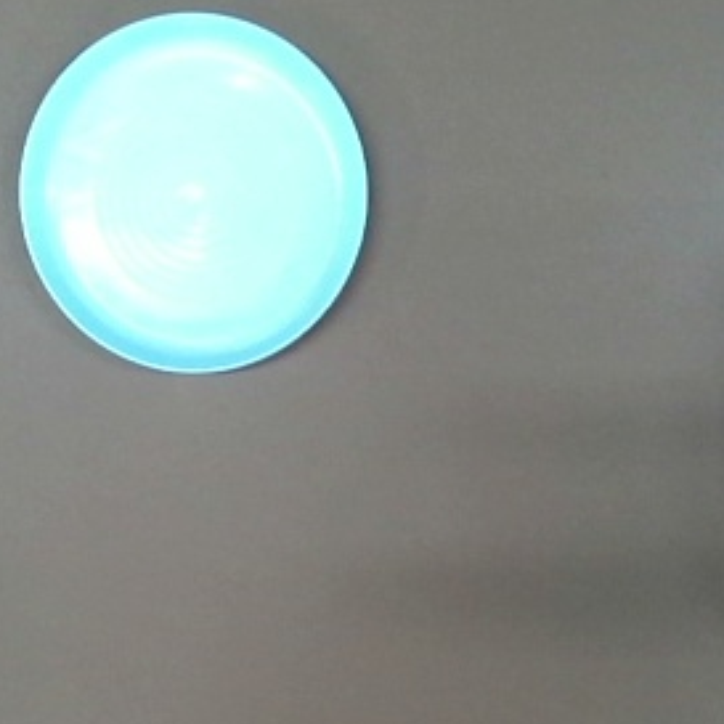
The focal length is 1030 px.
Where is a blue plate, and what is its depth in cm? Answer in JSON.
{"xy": [192, 171], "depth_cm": 55.6}
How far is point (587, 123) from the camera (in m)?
0.550
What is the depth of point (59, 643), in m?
0.610
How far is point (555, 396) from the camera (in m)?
0.577
